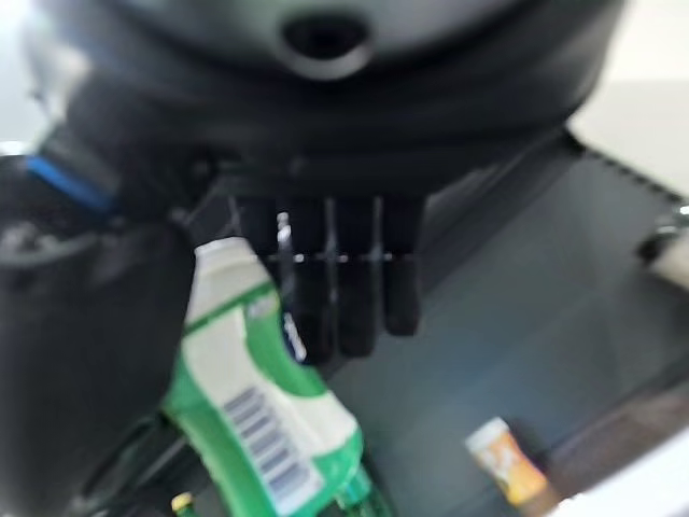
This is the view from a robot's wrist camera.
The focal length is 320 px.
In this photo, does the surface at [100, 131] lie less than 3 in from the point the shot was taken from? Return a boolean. true
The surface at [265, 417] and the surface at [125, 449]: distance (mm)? ~32 mm
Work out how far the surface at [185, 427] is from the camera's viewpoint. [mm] ~83 mm
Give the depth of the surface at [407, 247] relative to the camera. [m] ~0.109 m
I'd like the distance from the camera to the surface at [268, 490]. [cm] ~8.1 cm
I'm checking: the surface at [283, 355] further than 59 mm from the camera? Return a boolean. true
